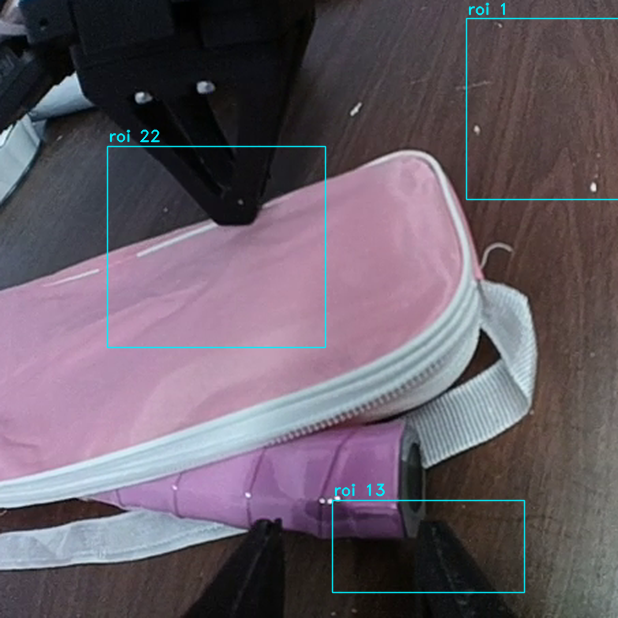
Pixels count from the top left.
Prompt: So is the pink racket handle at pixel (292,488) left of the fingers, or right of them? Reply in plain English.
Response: To reach the pink racket handle at pixel (292,488), the hand has to go left.

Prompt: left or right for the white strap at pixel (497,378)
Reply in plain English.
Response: To reach the white strap at pixel (497,378), the hand has to go right.

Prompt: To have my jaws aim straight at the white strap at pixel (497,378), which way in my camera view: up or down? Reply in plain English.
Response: In this camera frame, the fingers aim at the white strap at pixel (497,378) once they move up.

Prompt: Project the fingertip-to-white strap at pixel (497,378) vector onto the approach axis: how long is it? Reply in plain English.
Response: Ignoring sideways offset, the white strap at pixel (497,378) is ahead of the fingertips along the tool axis by 4.3 centimeters.

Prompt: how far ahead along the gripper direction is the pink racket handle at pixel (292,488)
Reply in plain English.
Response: Counting only the direction the gripper points, the pink racket handle at pixel (292,488) is ahead of the jaw tips by 1.6 centimeters.

